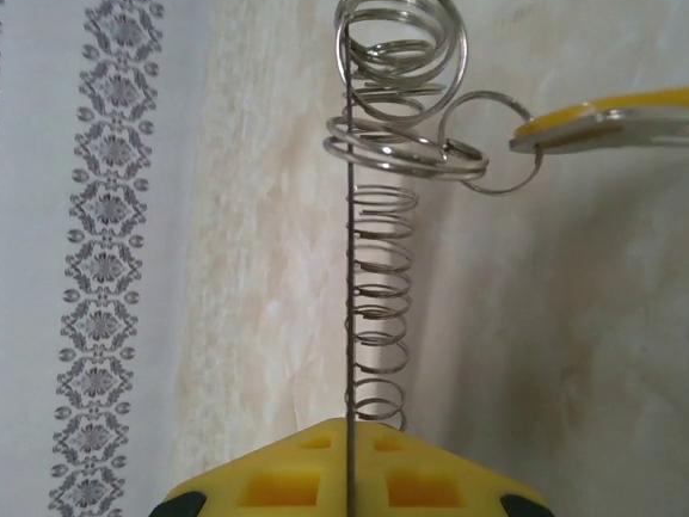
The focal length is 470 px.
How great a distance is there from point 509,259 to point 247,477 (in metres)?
0.113

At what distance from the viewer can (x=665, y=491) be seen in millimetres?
109

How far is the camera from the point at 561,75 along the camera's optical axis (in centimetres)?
14.2

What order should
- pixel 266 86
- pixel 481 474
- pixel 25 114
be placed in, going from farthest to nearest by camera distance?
pixel 25 114 > pixel 266 86 > pixel 481 474

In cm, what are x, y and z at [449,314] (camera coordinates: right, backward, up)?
(3.9, -17.3, -2.1)

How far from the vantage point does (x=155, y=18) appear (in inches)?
19.25

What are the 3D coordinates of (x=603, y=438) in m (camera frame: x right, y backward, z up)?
(0.069, -0.122, -0.048)

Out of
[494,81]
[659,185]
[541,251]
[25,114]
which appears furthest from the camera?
[25,114]

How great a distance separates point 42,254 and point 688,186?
50.7 centimetres

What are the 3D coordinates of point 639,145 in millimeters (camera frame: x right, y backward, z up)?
(75, -118, 29)

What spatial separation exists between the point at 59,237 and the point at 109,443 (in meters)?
0.224

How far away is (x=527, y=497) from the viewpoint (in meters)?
0.063

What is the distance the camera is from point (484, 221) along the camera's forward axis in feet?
0.534

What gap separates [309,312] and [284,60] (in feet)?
0.558

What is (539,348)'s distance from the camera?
14.1cm

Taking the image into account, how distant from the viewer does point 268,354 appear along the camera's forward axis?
0.303 m

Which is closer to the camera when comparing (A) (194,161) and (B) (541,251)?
(B) (541,251)

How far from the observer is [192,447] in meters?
0.423

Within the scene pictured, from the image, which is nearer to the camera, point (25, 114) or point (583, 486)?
point (583, 486)

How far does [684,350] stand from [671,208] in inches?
1.36

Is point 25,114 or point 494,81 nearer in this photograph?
point 494,81

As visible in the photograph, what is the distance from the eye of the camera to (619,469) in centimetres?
11.8

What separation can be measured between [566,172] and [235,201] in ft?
0.917
